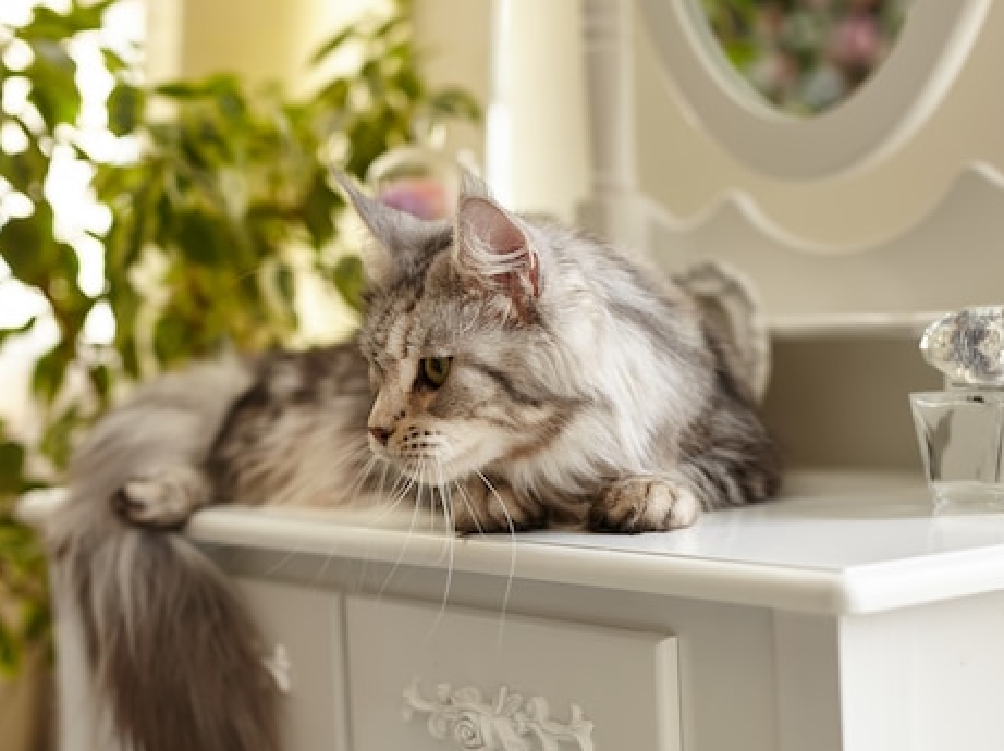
* **the crystal bottle stopper distance from lens:** 1.3 m
